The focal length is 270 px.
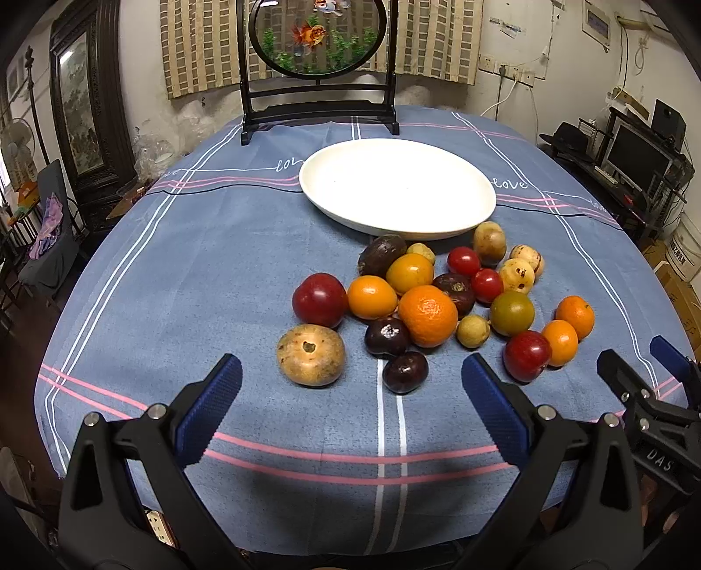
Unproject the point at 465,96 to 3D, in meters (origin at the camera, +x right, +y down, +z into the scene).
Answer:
(0.558, -0.884, 1.005)

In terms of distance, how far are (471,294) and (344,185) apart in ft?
0.737

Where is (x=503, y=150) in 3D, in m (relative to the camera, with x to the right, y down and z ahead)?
(0.347, -0.289, 0.489)

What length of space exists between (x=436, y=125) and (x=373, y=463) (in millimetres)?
689

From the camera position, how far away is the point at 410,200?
1.078 ft

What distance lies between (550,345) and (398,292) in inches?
5.20

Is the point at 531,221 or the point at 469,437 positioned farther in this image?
the point at 531,221

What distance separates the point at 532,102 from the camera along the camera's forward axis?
95.9 centimetres

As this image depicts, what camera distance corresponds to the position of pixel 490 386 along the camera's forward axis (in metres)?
0.081

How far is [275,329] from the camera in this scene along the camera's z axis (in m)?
0.206

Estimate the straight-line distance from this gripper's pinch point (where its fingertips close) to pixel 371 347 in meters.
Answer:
0.057

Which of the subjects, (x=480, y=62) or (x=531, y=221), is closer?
(x=531, y=221)

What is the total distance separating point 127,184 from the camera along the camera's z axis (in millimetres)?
988

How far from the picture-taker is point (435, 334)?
0.568 ft

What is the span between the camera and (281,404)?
0.530 feet

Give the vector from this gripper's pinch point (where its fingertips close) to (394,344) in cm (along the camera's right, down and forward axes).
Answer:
(3.0, 1.1, 4.9)

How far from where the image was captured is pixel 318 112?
546mm

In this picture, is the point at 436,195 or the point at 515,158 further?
the point at 515,158

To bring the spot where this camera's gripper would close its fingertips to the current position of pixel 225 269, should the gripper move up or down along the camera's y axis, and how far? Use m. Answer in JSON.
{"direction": "up", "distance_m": 0.043}

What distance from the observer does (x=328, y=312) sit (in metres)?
0.188

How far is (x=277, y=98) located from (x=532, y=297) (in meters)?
1.289

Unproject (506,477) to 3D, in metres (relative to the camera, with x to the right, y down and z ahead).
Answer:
(0.098, 0.125, 0.112)

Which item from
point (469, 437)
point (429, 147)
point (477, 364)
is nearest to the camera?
point (477, 364)

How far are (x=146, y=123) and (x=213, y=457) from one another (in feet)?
5.501

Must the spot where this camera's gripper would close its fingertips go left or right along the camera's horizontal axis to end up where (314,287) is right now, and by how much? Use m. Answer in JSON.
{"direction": "left", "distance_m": 0.025}

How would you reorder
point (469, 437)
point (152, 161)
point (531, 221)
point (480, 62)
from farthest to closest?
1. point (152, 161)
2. point (480, 62)
3. point (531, 221)
4. point (469, 437)
